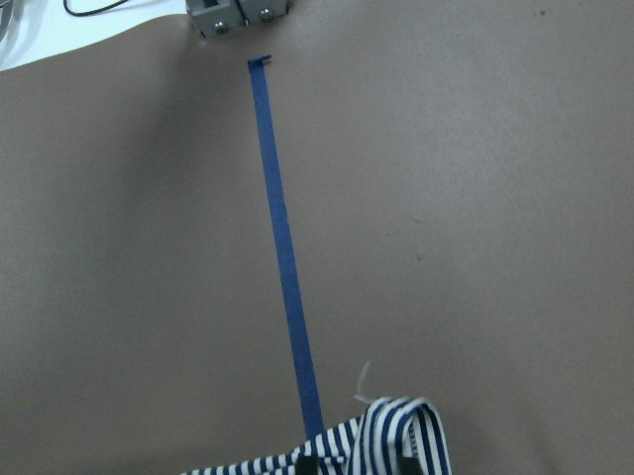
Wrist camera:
- the point at (194, 212) depth (from camera): 0.286 meters
- depth reading for the point at (556, 42): 0.280 meters
- the point at (172, 49) observed depth: 0.327 meters
- depth reading for the point at (229, 382): 0.251 meters
- camera depth of the point at (330, 166): 0.280 meters
- the point at (393, 231) depth value: 0.261 meters
- real distance the point at (330, 166) to the point at (393, 231): 0.057 meters
- the point at (135, 237) / the point at (229, 382) distance: 0.110 meters
